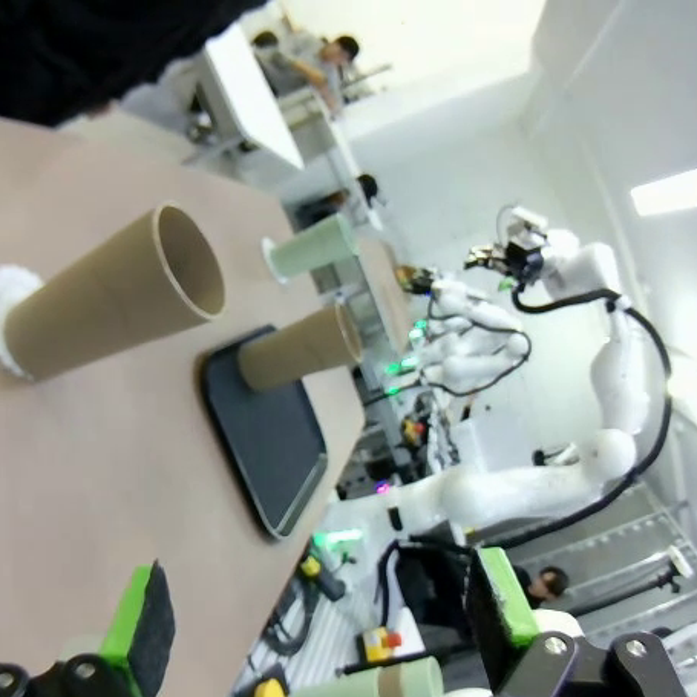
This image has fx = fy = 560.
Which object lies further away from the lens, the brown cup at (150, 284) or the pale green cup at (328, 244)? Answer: The pale green cup is further.
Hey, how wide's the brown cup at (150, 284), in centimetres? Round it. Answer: 7 centimetres or so.
